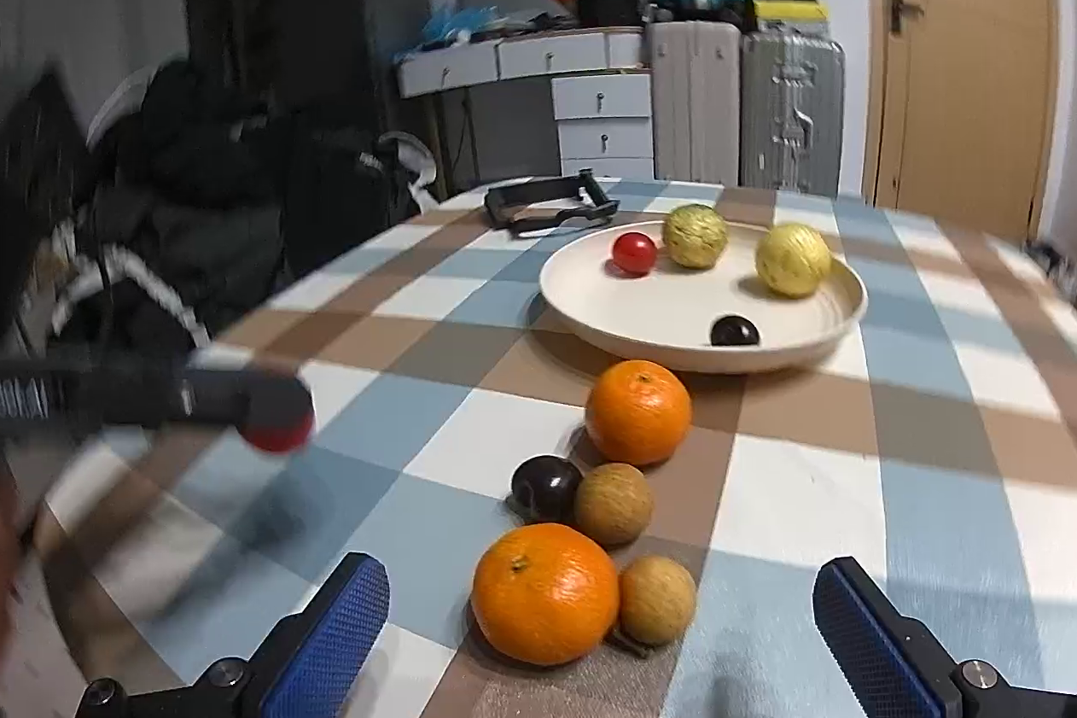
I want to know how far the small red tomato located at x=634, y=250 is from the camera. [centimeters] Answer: 35.6 cm
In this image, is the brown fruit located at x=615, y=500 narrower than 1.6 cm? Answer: No
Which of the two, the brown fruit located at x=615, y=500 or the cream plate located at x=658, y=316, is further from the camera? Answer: The cream plate
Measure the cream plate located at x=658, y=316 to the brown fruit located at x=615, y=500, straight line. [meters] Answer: 0.175 m
